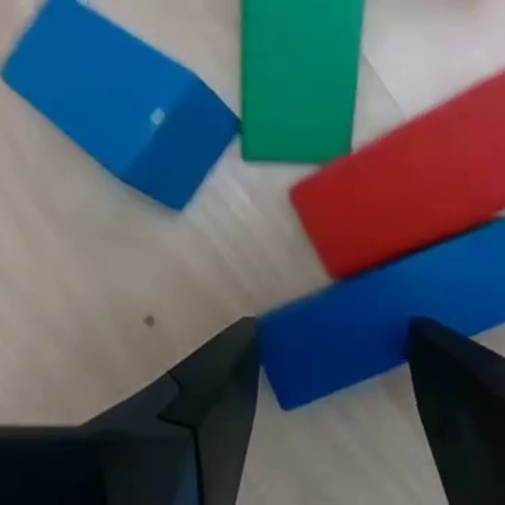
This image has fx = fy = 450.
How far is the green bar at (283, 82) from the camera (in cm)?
11.2
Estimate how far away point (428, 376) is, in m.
0.091
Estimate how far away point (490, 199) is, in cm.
10.5
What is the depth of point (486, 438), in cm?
7.0
